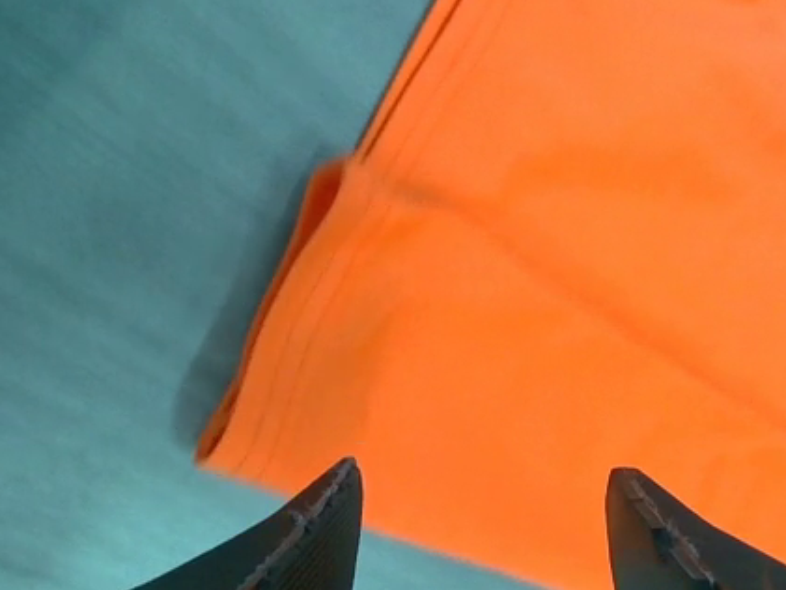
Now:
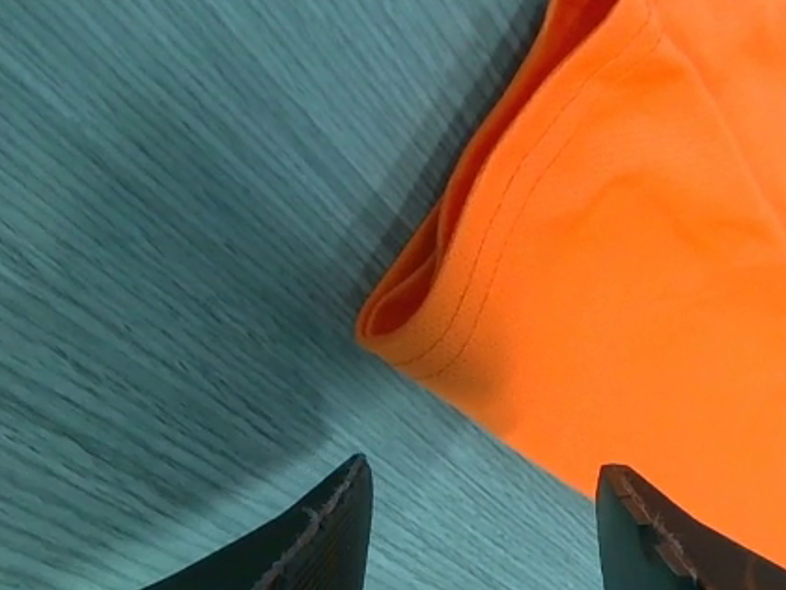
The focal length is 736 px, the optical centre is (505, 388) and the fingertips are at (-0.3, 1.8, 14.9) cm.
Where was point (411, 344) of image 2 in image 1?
[229, 459]
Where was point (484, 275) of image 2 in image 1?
[282, 400]
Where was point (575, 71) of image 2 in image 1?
[322, 246]
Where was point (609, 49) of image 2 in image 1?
[345, 225]
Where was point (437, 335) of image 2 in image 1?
[245, 450]
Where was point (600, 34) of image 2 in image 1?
[330, 218]
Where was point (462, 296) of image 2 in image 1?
[262, 419]
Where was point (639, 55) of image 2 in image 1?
[376, 221]
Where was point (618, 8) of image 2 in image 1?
[339, 199]
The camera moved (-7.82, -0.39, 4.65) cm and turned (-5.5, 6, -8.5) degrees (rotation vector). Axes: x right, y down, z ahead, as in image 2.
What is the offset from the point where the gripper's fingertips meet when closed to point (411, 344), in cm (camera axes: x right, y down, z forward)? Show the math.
Same point in image 1: (229, 459)
Lens distortion: small
Without the rotation = (229, 459) rotated by (5.5, -6, 8.5) degrees = (135, 341)
Shift in x = 135 − 411 = -276 px
Pixels from centre = 135 − 505 = -370 px
Depth = (focal length × move right − pixels from centre × move ahead) ÷ shift = (736 × (-7.82) − (-370) × 4.65) ÷ (-276) = (-5755.52 − (-1720.5)) ÷ (-276) = -4035.02 ÷ (-276) = 14.6 cm
Right of the camera = (x − centre x) × depth ÷ focal length = (411 − 505) × 14.6 ÷ 736 = -1.9 cm
Down from the camera = (y − centre y) × depth ÷ focal length = (344 − 388) × 14.6 ÷ 736 = -0.9 cm
Offset = (right, down, depth) − fingertips = (-1.9, -0.9, 14.6) − (-0.3, 1.8, 14.9) = (-1.6, -2.7, -0.3) cm
Between the fingers? no
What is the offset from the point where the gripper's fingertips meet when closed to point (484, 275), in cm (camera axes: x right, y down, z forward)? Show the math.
Same point in image 1: (282, 400)
Lens distortion: small
Without the rotation = (282, 400) rotated by (5.5, -6, 8.5) degrees = (200, 288)
Shift in x = 200 − 484 = -284 px
Pixels from centre = 200 − 505 = -305 px
Depth = (focal length × move right − pixels from centre × move ahead) ÷ shift = (736 × (-7.82) − (-305) × 4.65) ÷ (-284) = (-5755.52 − (-1418.25)) ÷ (-284) = -4337.27 ÷ (-284) = 15.3 cm
Right of the camera = (x − centre x) × depth ÷ focal length = (484 − 505) × 15.3 ÷ 736 = -0.4 cm
Down from the camera = (y − centre y) × depth ÷ focal length = (275 − 388) × 15.3 ÷ 736 = -2.3 cm
Offset = (right, down, depth) − fingertips = (-0.4, -2.3, 15.3) − (-0.3, 1.8, 14.9) = (-0.1, -4.1, 0.4) cm
Between the fingers? no
